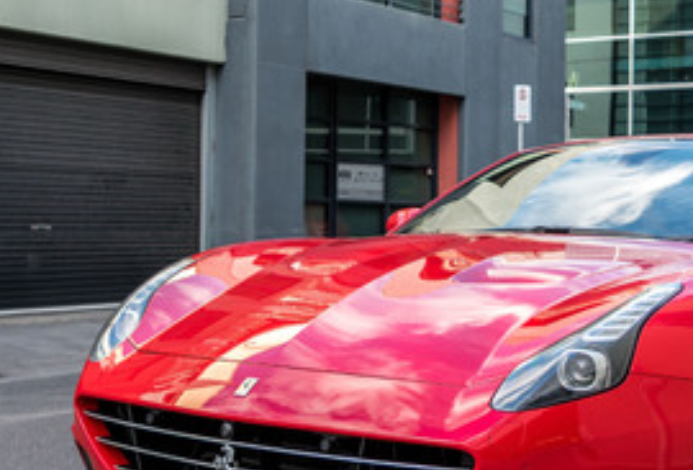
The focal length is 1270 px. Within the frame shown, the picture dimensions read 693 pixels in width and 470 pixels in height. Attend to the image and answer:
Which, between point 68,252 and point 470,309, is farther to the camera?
point 68,252

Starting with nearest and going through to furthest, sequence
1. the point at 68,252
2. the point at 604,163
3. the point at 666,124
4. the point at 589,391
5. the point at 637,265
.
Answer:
the point at 589,391 → the point at 637,265 → the point at 604,163 → the point at 68,252 → the point at 666,124

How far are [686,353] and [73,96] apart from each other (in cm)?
1131

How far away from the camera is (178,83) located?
1507 cm

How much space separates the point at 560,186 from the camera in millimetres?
4863

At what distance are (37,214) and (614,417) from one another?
36.0 feet

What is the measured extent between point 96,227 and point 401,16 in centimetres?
630

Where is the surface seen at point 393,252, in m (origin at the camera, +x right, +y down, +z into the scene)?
(0.15, 0.06, 4.13)

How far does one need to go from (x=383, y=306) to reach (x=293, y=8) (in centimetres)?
1284

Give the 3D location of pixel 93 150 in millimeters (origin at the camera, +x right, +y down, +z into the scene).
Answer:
(-2820, -946, 14037)

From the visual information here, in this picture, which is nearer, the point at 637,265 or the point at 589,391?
the point at 589,391

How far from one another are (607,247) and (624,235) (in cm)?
31

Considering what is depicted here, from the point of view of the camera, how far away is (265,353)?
3380 mm

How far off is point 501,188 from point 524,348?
1.93 meters

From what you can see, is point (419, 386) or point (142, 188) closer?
point (419, 386)

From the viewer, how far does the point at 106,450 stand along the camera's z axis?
359cm

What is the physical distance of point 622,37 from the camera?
33211mm

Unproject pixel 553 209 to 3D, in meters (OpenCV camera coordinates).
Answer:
(0.77, -0.10, 4.73)

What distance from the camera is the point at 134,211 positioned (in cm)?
1463

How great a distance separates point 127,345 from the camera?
12.3ft

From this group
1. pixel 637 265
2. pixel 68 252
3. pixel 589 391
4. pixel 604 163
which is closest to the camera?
pixel 589 391

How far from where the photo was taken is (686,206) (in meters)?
4.50

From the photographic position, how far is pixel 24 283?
13.3 metres
